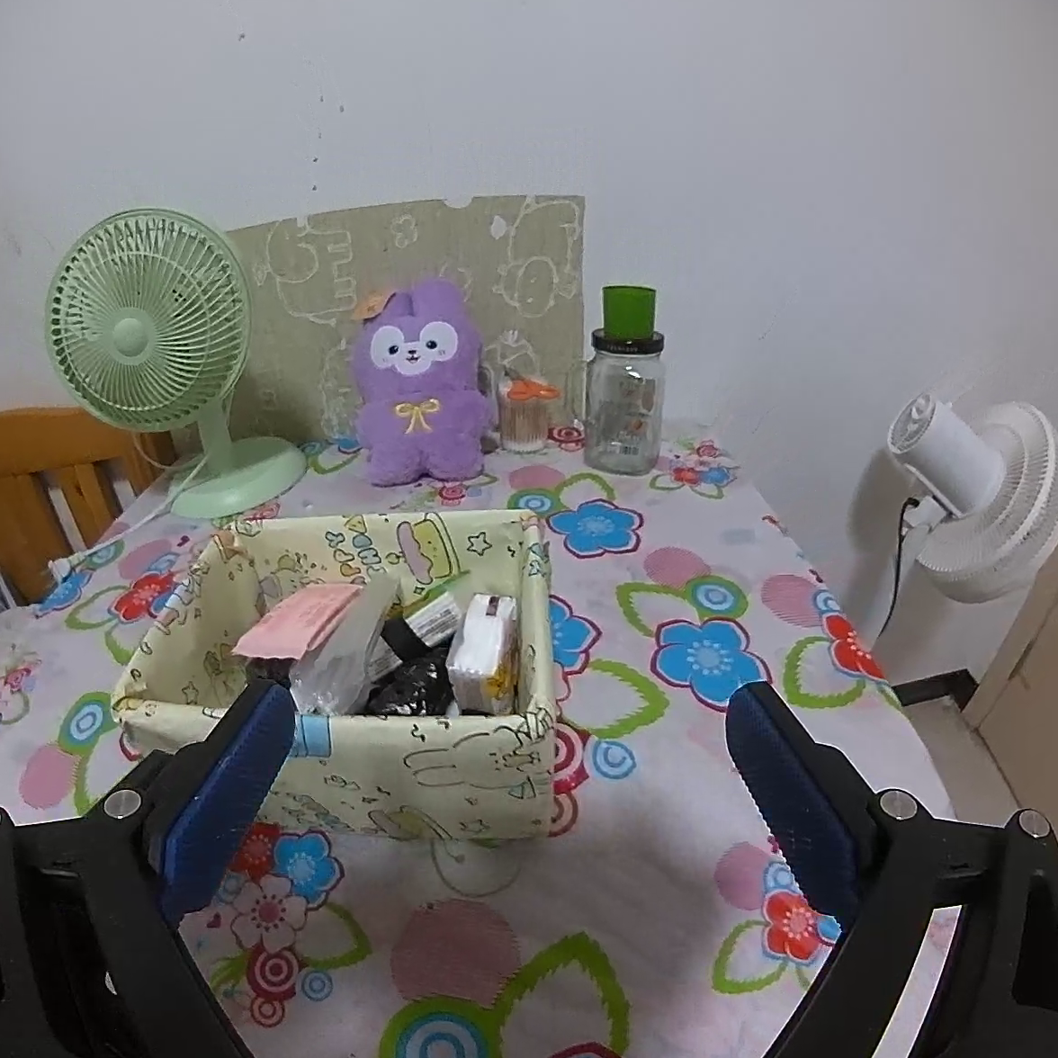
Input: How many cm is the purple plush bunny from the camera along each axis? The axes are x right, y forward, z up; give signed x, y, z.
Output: [-8.2, 53.3, 11.2]
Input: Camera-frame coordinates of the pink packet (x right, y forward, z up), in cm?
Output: [-10.5, 28.1, -4.3]
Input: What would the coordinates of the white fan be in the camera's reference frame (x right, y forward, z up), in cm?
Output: [58.8, 53.6, 1.7]
